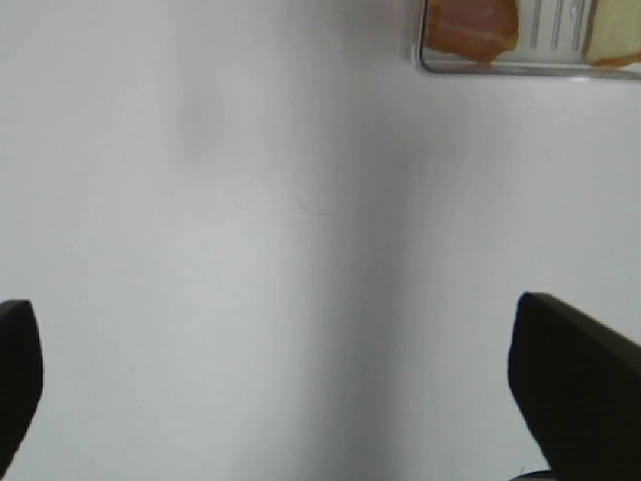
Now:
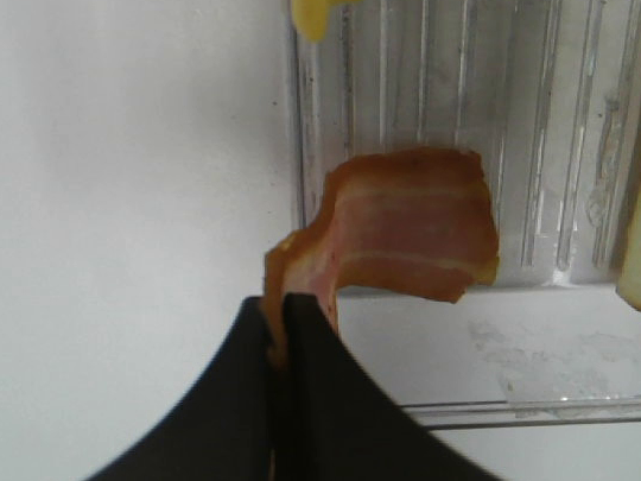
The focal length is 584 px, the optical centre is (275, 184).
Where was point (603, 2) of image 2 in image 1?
out of view
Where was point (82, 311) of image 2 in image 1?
[256, 54]
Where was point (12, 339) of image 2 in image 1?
[208, 70]
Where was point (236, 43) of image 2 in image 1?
out of view
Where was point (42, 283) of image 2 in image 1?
[235, 31]
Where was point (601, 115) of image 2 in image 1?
out of view
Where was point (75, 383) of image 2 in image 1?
[241, 108]
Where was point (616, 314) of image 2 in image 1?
[586, 85]
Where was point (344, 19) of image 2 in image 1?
out of view
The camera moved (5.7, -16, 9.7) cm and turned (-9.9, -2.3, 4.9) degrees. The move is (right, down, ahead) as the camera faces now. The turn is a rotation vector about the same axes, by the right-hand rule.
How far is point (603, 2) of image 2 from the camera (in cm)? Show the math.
Match in image 1: out of view, so can't triangulate
Depth ≈ 15.9 cm
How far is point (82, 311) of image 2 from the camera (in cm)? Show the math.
Match in image 1: (256, 54)
Lens distortion: small
Corrected for the turn = (256, 54) rotated by (9.9, 2.3, -4.9) degrees = (263, -56)
Parallax in y = -56 - 311 = -367 px
Pixels from centre = -56 - 184 = -240 px
Depth = (focal length * move down - pixels from centre * move ahead) / parallax = (584 * (-16) - (-240) * 9.7) / (-367) = (-9344 - (-2328)) / (-367) = -7016 / (-367) = 19.1 cm
